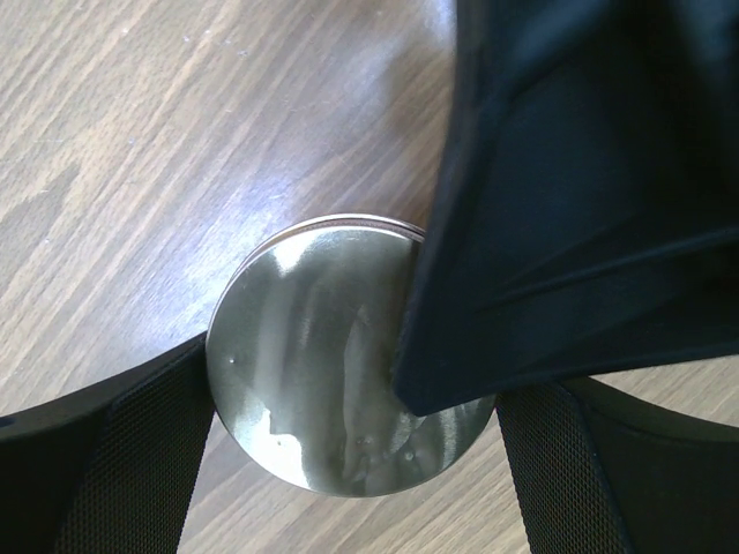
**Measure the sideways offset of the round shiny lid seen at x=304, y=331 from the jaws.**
left: 1.2 cm

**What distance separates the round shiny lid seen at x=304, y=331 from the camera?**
12.0 cm

